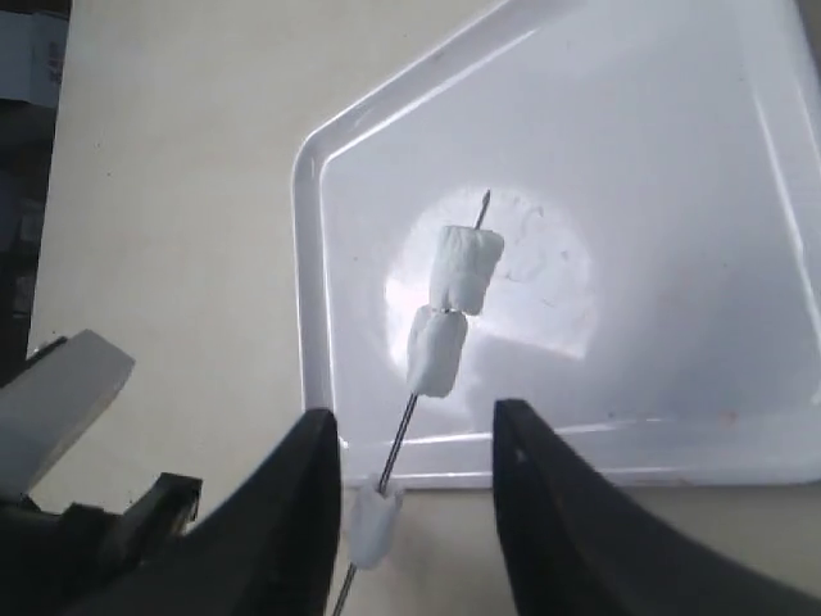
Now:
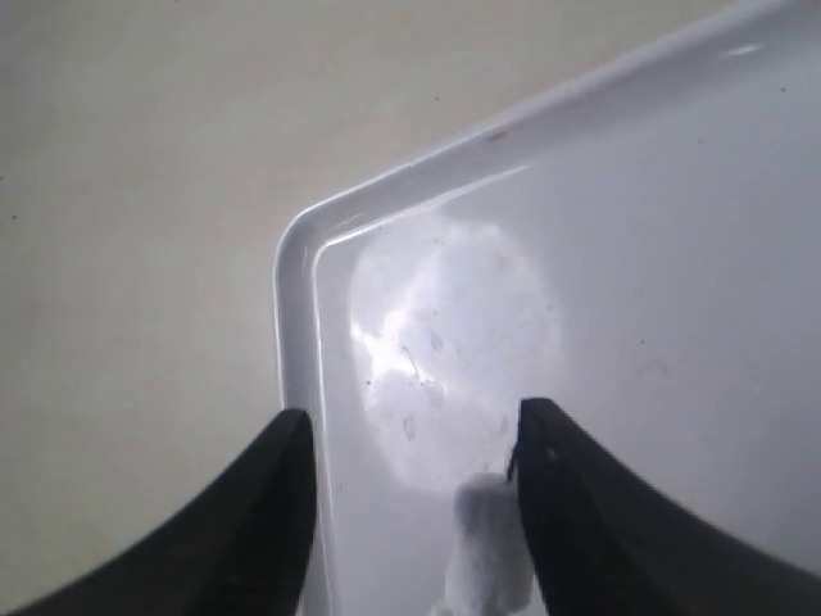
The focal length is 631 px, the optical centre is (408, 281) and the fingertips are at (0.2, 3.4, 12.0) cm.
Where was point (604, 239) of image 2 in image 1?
[514, 122]
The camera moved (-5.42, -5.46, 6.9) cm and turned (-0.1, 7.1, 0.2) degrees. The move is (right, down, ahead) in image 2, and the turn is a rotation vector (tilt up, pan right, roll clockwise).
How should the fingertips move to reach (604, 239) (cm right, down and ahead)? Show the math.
Match in image 1: (514, 122)
Lens distortion: small
Corrected for the turn = (514, 122) rotated by (0.1, -7.1, -0.2) degrees = (434, 123)
Shift in x = 434 − 604 = -170 px
Pixels from centre = 434 − 408 = 26 px
Depth = (focal length × move right − pixels from centre × move ahead) ÷ shift = (631 × (-5.42) − 26 × 6.9) ÷ (-170) = (-3420.02 − 179.4) ÷ (-170) = -3599.42 ÷ (-170) = 21.2 cm
Right of the camera = (x − centre x) × depth ÷ focal length = (604 − 408) × 21.2 ÷ 631 = 6.6 cm
Down from the camera = (y − centre y) × depth ÷ focal length = (239 − 281) × 21.2 ÷ 631 = -1.4 cm
From the fingertips = (right, down, depth) − fingertips = (6.6, -1.4, 21.2) − (0.2, 3.4, 12.0) = (6.4, -4.8, 9.2) cm
Between the fingers? no
